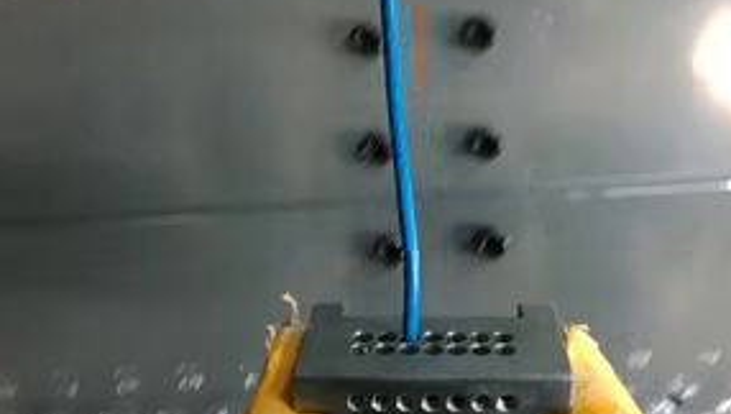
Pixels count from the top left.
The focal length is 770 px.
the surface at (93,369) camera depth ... 25 centimetres
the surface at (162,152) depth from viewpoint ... 23 centimetres
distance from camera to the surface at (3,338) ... 25 centimetres
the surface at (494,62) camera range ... 21 centimetres
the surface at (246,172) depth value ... 23 centimetres
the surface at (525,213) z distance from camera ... 22 centimetres
